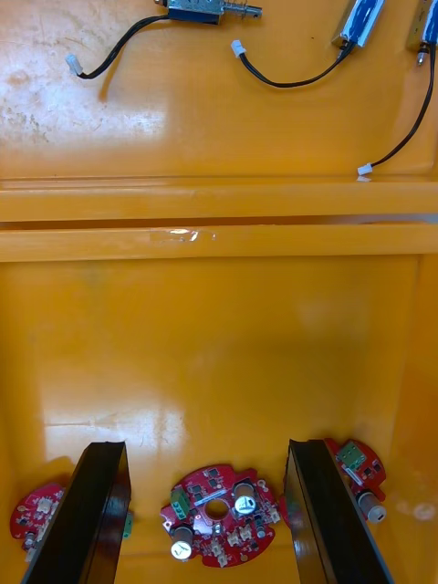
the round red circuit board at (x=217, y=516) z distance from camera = 29.0 cm
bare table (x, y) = no bare table in this image
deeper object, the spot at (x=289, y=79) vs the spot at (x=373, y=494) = the spot at (x=373, y=494)
